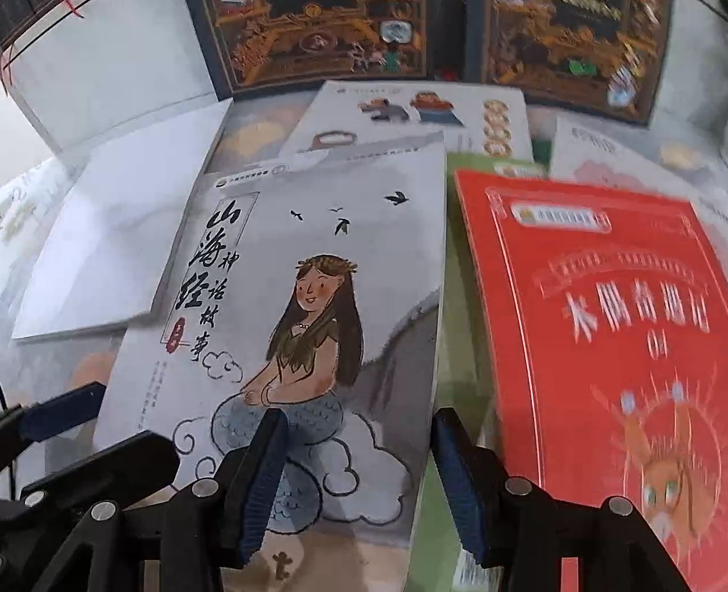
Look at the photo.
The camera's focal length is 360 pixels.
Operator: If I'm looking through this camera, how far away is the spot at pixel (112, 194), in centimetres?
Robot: Approximately 22.1 cm.
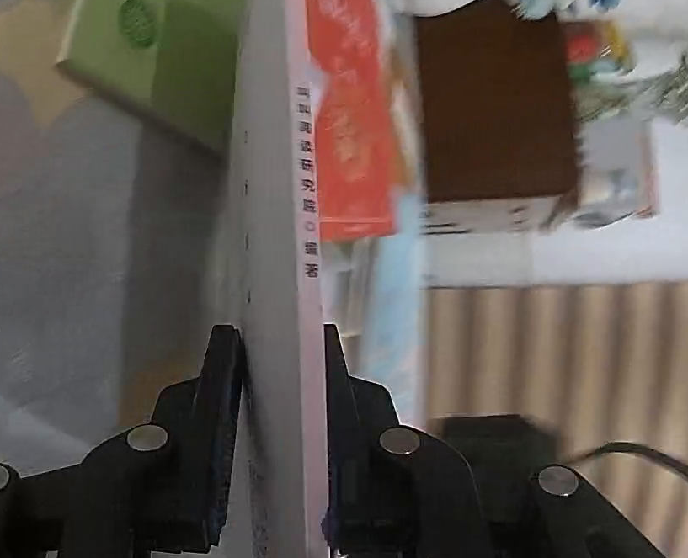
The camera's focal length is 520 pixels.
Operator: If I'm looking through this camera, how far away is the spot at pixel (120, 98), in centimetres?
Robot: Approximately 16.7 cm.
